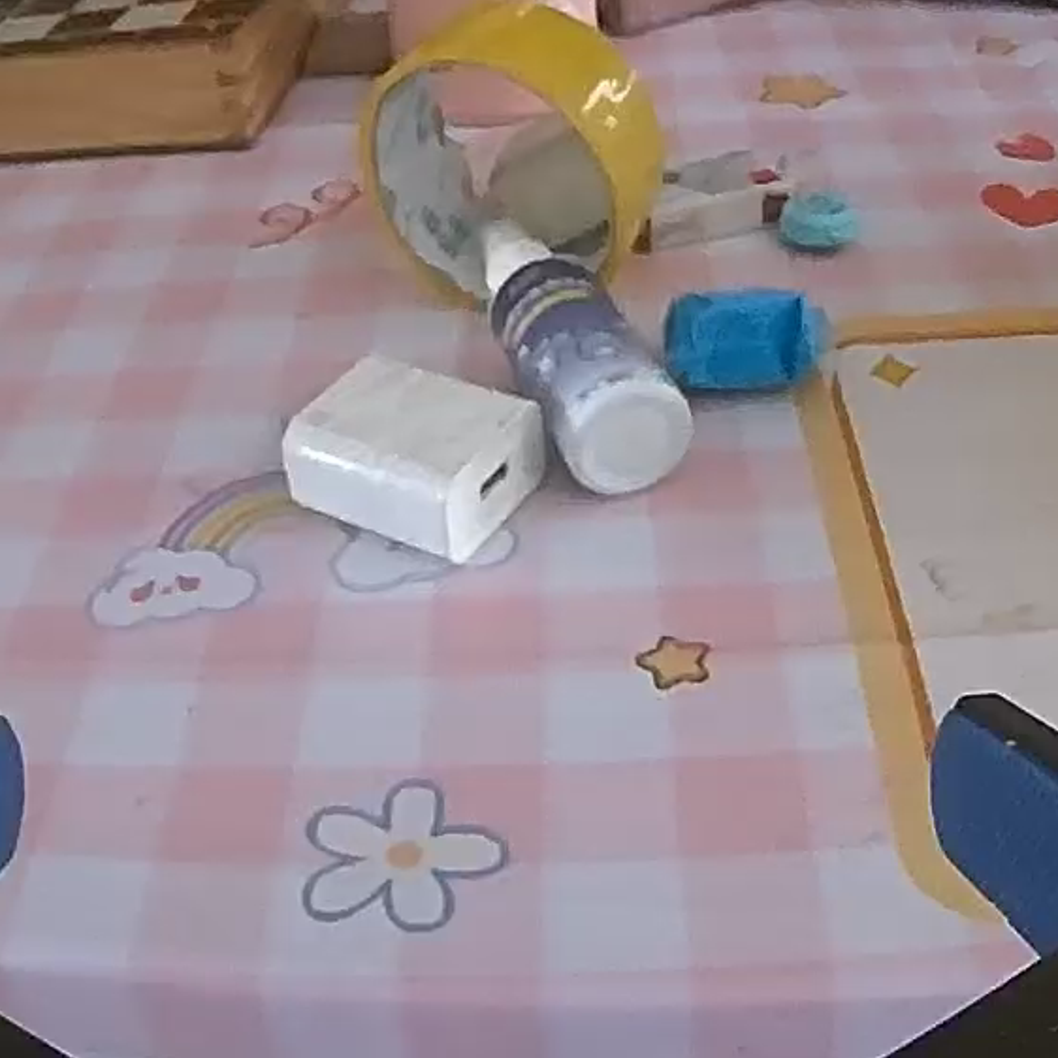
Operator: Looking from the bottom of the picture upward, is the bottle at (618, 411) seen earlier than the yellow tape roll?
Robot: Yes.
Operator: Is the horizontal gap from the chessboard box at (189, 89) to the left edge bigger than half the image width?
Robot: No.
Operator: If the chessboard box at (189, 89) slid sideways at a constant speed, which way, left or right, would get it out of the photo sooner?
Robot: Left.
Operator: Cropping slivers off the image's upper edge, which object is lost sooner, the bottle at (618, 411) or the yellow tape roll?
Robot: The yellow tape roll.
